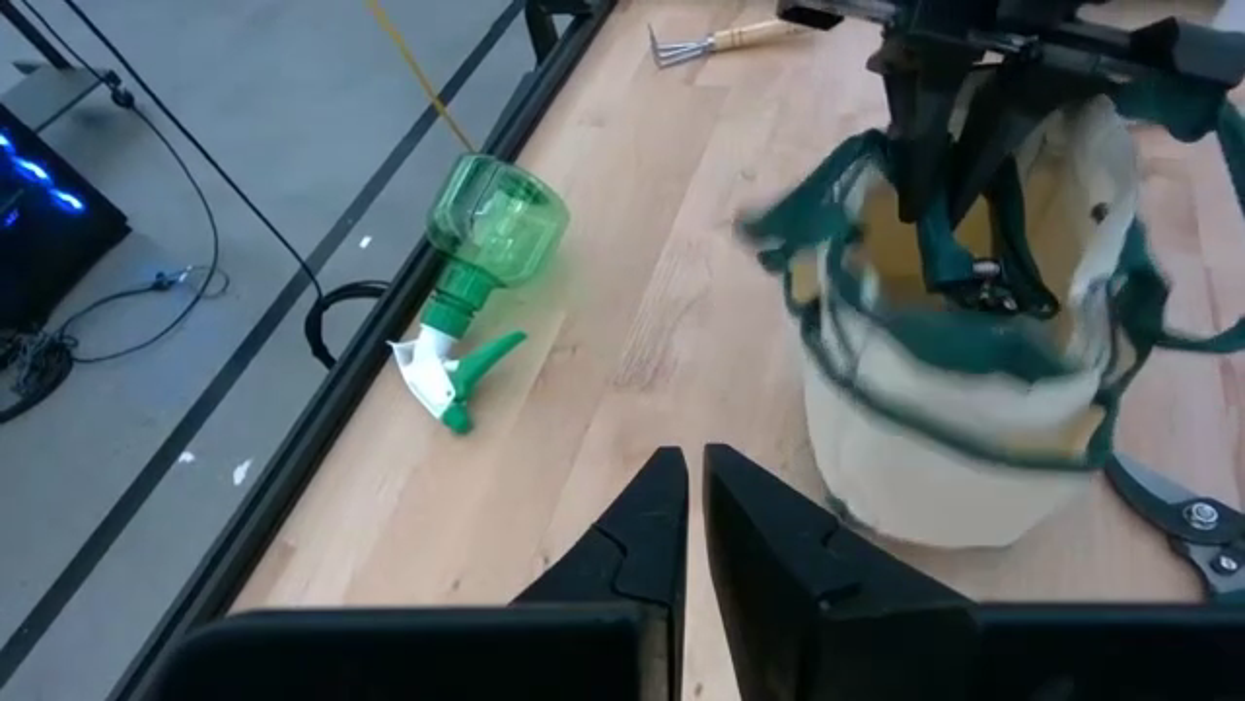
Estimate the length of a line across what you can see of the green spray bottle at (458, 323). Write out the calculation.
True span: about 16.3 cm
Edges: (427, 407), (517, 169)
Span in the image = sqrt((517 - 427)^2 + (407 - 169)^2) = 254 px
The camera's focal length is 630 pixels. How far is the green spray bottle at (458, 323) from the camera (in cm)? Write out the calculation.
Distance from the camera = focal length * true span / span in the image = 630 * 16.3 / 254 = 40.4 cm
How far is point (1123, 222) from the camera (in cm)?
23.4
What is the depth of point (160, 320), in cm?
178.3
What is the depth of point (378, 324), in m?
0.43
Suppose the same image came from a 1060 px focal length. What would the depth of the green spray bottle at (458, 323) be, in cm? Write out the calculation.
Distance from the camera = focal length * true span / span in the image = 1060 * 16.3 / 254 = 68.0 cm
